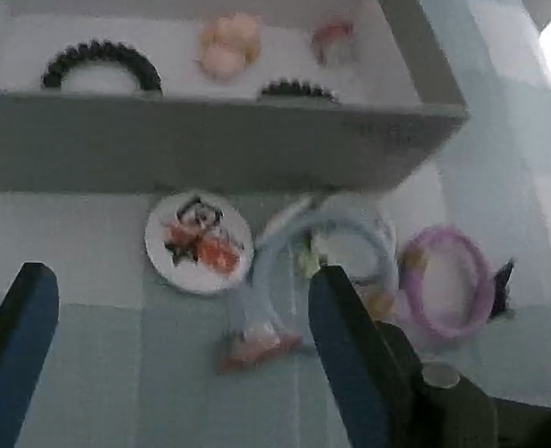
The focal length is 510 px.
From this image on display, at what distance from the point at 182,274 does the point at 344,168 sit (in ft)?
0.249

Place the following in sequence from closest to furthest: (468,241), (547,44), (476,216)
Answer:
(468,241) < (476,216) < (547,44)

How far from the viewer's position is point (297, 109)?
15.7cm

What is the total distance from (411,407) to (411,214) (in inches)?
6.43

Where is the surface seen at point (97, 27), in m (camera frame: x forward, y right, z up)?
(0.214, -0.080, 0.090)

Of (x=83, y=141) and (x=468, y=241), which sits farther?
(x=468, y=241)

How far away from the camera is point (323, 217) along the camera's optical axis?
20.4cm

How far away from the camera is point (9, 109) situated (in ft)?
0.424

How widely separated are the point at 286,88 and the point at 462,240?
108 mm

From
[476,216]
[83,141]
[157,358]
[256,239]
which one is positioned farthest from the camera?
[476,216]

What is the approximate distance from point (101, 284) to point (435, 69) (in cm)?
15.6

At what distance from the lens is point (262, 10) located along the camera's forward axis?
235 millimetres

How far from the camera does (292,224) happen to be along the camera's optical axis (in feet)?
0.652

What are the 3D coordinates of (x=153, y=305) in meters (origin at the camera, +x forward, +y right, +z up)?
(0.179, -0.042, -0.030)

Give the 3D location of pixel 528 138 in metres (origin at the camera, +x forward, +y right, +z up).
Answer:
(0.287, 0.158, 0.046)

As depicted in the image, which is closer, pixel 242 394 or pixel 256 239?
pixel 242 394

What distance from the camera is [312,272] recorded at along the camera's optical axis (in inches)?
7.93

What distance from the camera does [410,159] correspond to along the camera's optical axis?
0.208 m

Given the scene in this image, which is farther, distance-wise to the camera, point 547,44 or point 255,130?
point 547,44

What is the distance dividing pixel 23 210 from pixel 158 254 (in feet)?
0.175

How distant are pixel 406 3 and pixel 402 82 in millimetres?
36

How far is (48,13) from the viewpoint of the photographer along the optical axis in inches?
8.07

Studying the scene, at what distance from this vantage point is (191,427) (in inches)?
6.54
